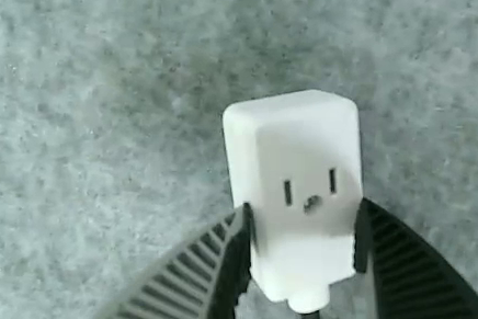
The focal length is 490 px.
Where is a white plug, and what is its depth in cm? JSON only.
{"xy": [293, 145], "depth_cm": 11.6}
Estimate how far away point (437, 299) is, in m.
0.091
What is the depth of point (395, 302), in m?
0.090
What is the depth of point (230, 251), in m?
0.107
